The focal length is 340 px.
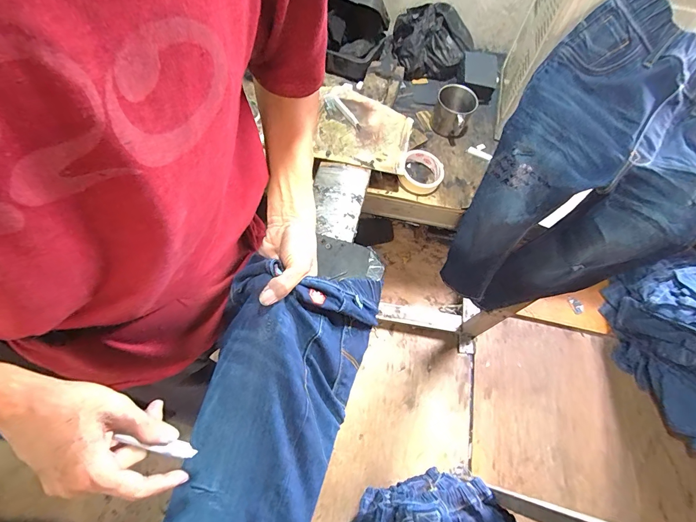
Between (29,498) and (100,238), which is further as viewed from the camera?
(29,498)

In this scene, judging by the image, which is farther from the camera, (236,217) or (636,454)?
(636,454)

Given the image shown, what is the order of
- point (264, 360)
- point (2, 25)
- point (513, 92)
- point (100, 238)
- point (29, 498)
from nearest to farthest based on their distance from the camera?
point (2, 25)
point (100, 238)
point (264, 360)
point (513, 92)
point (29, 498)

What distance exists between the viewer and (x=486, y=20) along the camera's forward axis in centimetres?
93.9

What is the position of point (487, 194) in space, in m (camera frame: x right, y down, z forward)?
(0.250, -0.120, 0.604)

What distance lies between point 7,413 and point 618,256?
818 millimetres

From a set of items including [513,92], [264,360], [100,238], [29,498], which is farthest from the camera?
[29,498]

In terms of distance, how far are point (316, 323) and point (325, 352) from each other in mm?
41

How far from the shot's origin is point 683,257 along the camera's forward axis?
53.32 inches

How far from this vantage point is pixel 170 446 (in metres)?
0.334

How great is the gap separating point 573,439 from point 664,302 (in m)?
0.623

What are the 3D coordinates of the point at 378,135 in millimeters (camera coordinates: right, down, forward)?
(60, -248, 669)

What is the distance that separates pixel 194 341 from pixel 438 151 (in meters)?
0.611

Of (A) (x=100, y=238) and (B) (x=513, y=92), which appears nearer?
(A) (x=100, y=238)

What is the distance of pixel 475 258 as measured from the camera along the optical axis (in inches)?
27.68

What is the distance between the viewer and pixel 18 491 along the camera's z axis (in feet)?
3.943

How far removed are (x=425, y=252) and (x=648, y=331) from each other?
2.946 feet

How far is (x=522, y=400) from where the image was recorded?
4.362 feet

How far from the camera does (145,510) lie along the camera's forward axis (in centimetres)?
117.6

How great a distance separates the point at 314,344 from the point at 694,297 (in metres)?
1.522

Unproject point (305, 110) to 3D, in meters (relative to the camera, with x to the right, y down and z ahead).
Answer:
(-0.054, -0.189, 0.425)

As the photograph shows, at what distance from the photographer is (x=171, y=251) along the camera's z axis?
292mm

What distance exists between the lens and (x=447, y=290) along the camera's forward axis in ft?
4.796
